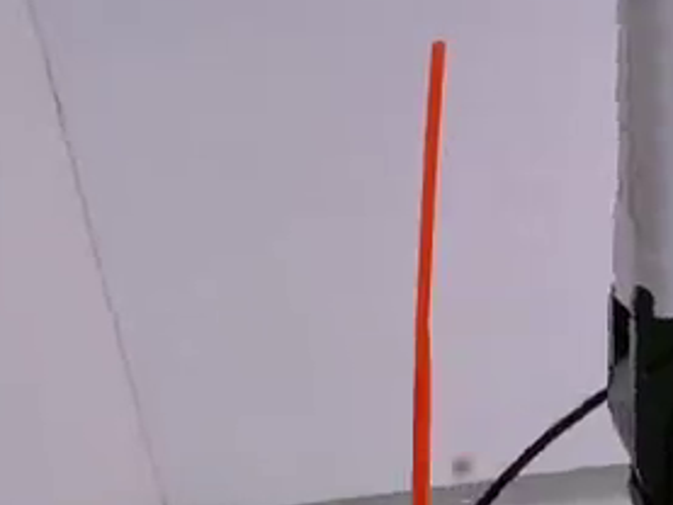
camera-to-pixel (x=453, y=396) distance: 90.4 cm
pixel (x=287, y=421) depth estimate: 93.2 cm
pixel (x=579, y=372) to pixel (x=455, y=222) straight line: 18.7 cm
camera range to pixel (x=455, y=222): 85.1 cm
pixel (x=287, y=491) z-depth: 95.6 cm
